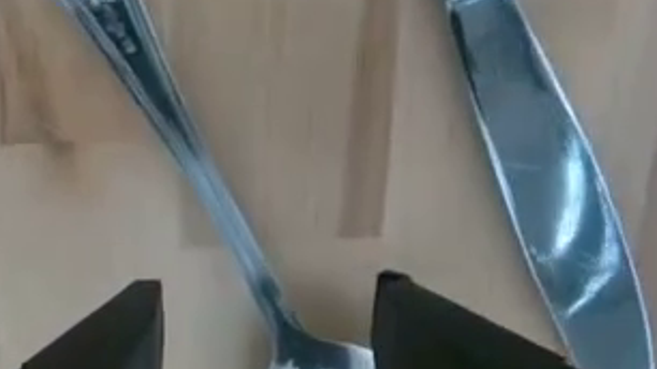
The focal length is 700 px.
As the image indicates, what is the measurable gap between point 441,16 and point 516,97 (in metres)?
0.02

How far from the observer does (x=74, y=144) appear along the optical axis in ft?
0.44

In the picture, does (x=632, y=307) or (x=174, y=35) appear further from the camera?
(x=632, y=307)

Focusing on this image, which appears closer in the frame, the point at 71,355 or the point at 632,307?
the point at 71,355

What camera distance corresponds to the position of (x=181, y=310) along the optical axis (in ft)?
0.50

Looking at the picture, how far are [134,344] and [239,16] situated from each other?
0.08 meters

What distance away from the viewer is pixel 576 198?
0.530ft

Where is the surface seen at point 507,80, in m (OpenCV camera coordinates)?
(0.035, -0.021, 0.149)

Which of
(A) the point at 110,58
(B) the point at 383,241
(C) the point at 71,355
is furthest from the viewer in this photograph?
(B) the point at 383,241

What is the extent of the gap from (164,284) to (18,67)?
2.20 inches

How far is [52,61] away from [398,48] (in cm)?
6.8

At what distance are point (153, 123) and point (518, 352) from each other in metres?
0.08

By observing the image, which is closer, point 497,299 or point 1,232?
point 1,232

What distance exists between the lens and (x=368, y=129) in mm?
148

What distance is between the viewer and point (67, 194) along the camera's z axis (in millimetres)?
138

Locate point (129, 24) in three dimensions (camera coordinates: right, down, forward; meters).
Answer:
(-0.038, -0.031, 0.128)

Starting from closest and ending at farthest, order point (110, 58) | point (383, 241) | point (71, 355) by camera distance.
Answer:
point (71, 355) < point (110, 58) < point (383, 241)

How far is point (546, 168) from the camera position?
0.517ft

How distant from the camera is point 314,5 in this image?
0.14m

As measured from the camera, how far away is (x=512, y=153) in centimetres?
15.5

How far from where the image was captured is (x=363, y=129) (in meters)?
0.15

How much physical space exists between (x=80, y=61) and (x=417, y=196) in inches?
3.00

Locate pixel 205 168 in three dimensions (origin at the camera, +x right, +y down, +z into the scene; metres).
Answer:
(-0.026, -0.003, 0.142)
